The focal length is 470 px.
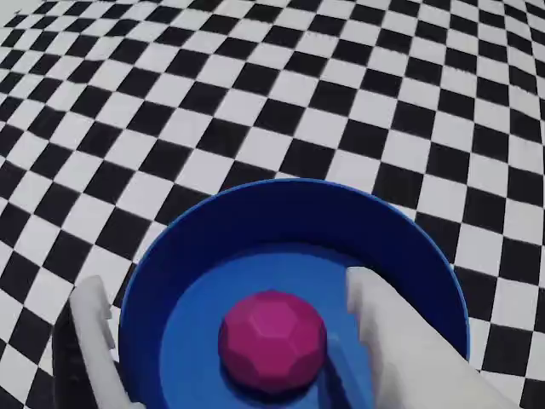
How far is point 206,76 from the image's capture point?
0.228 metres

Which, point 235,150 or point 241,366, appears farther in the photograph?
point 235,150

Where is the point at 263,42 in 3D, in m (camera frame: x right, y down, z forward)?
(-0.024, -0.088, 0.245)

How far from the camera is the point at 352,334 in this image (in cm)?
16.0

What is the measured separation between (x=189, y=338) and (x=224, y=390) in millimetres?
23

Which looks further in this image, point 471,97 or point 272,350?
point 471,97

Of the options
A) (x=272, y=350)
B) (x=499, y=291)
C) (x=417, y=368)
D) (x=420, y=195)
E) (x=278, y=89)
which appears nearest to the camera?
(x=417, y=368)

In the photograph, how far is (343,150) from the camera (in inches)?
8.13

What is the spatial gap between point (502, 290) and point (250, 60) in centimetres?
16.9

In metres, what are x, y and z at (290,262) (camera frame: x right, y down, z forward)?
(-0.006, 0.023, 0.174)

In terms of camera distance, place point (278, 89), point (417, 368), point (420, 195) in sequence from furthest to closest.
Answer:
point (278, 89), point (420, 195), point (417, 368)

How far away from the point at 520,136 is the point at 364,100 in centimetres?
8.5

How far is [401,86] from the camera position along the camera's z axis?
231mm

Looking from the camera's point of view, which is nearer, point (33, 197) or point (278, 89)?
point (33, 197)

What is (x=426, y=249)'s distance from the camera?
5.49 inches

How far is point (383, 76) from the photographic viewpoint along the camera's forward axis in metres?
0.234

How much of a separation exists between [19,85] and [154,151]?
0.395 ft

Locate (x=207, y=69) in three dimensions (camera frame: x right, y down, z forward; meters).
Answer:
(-0.051, -0.069, 0.231)

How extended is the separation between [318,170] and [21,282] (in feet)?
0.465

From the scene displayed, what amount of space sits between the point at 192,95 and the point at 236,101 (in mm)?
23

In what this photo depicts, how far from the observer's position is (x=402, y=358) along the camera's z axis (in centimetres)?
7.9

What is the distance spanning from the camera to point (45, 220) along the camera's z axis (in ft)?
0.587

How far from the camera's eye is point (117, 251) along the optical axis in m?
0.174
